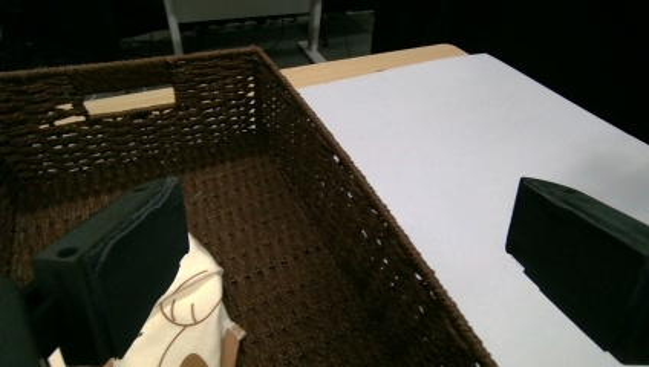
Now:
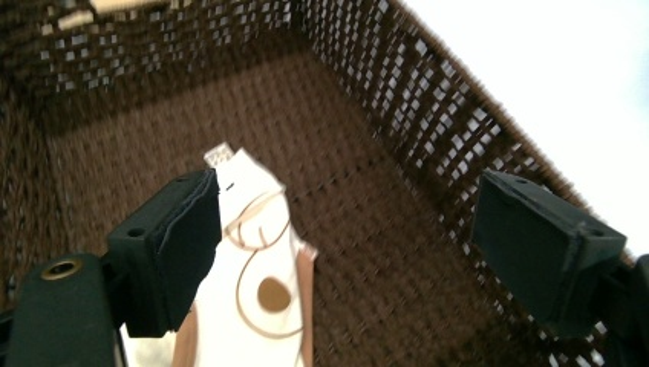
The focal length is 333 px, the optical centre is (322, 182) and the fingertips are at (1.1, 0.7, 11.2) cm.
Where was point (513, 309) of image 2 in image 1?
out of view
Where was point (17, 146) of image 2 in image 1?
out of view
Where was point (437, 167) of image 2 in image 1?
[355, 257]
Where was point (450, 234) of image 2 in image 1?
[373, 320]
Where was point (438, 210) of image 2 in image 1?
[361, 297]
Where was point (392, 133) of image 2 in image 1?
[325, 227]
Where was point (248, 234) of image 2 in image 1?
[180, 310]
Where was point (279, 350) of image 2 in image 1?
out of view
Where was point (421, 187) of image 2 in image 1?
[348, 275]
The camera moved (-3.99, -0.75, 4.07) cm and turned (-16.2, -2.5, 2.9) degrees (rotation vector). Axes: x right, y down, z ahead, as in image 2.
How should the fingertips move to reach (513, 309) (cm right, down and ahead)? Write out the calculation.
Match in image 1: out of view, so can't triangulate
Depth by eye ≈ 21.8 cm
Right of the camera = (x - centre x) * depth / focal length = (513 - 322) * 21.8 / 333 = 12.5 cm
Down from the camera = (y - centre y) * depth / focal length = (309 - 182) * 21.8 / 333 = 8.3 cm
From the fingertips = (right, down, depth) - fingertips = (12.5, 8.3, 21.8) - (1.1, 0.7, 11.2) = (11.4, 7.6, 10.6) cm
Is that point where the fingertips would close? no
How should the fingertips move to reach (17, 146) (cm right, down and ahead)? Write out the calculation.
Match in image 1: out of view, so can't triangulate
Depth by eye ≈ 22.7 cm
Right of the camera ≈ -21.1 cm
Down from the camera ≈ -2.5 cm
From the fingertips = (right, down, depth) - fingertips = (-21.1, -2.5, 22.7) - (1.1, 0.7, 11.2) = (-22.2, -3.2, 11.5) cm
Is that point where the fingertips would close? no
